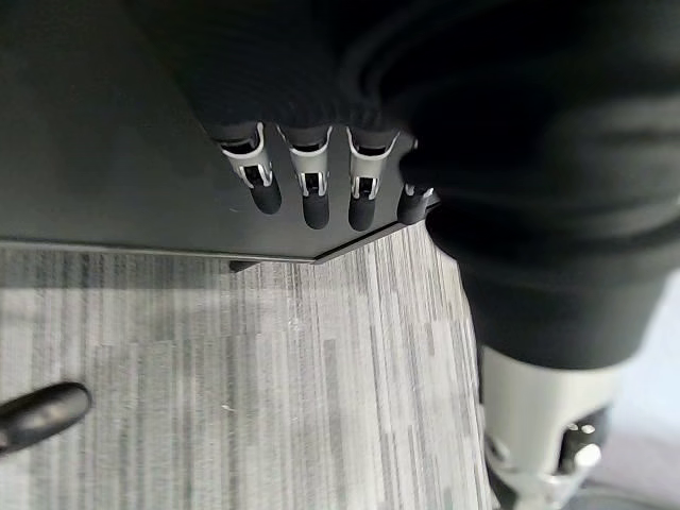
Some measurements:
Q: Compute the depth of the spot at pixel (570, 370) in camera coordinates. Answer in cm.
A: Estimated at 7.2 centimetres.
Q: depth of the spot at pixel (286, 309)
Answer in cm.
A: It's roughly 67.5 centimetres from the lens.
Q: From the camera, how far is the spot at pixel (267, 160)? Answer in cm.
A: Around 13.3 centimetres.
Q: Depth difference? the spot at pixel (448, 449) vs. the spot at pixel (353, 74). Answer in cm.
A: My estimate is 78.6 centimetres.
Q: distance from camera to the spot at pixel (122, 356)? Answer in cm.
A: Maybe 50.7 centimetres.
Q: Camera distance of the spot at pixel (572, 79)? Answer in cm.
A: The spot at pixel (572, 79) sits about 4.5 centimetres away.
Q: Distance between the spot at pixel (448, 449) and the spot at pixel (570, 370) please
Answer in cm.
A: Roughly 91.5 centimetres.
